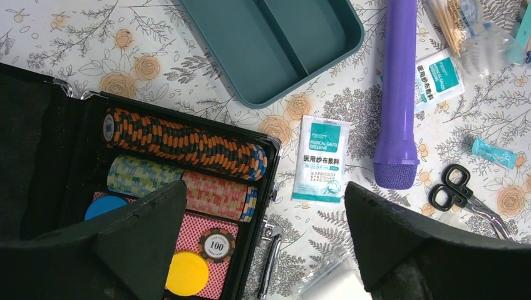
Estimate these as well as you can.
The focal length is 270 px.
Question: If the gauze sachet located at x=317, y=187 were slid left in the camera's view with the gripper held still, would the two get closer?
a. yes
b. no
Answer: a.

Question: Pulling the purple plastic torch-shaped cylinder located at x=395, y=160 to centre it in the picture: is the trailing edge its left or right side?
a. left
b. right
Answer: b.

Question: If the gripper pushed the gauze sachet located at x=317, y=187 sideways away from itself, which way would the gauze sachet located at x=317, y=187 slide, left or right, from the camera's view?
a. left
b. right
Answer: b.

